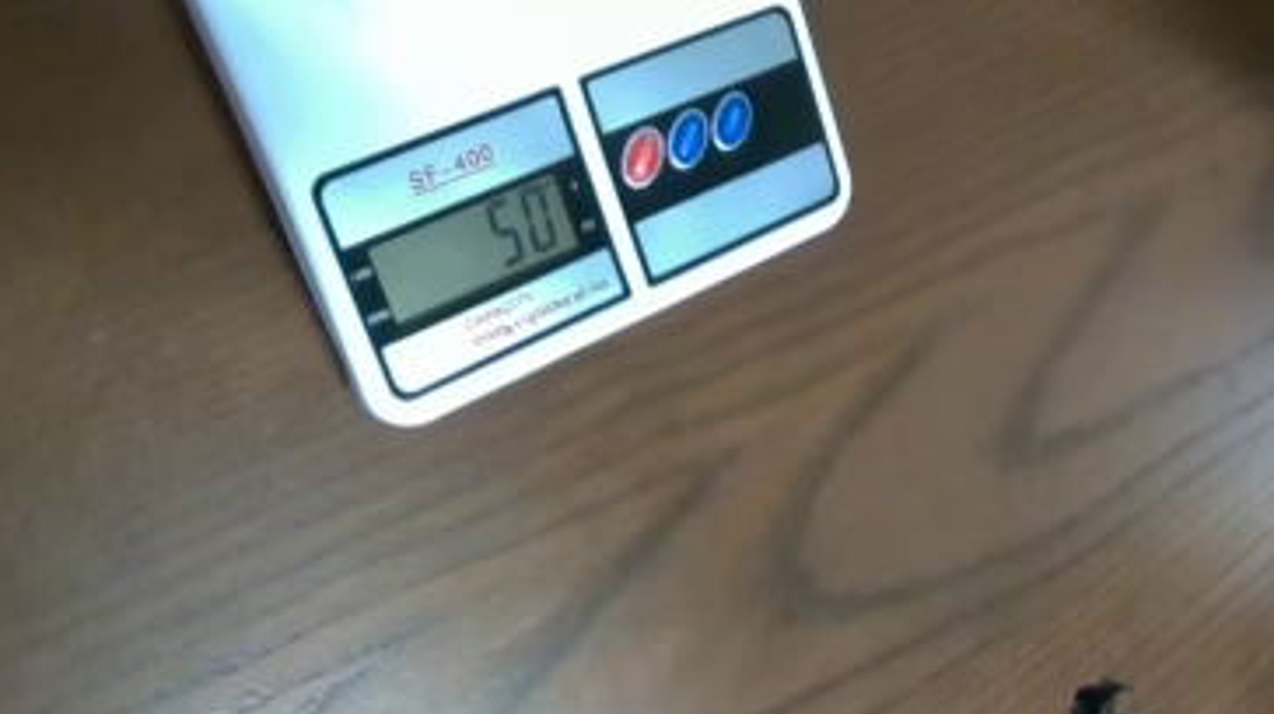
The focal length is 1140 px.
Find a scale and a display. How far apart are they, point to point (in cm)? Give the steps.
Scale: at (505, 26), depth ≈ 27.1 cm
Display: at (498, 236), depth ≈ 27.4 cm
Difference across the image ≈ 5.0 cm
Depth difference = 27.4 − 27.1 = 0.3 cm
Distance = √(difference across the image² + depth difference²) = √(5.0² + 0.3²) = 5.0 cm
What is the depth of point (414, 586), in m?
0.281
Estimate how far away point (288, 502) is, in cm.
27.0
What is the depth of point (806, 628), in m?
0.323
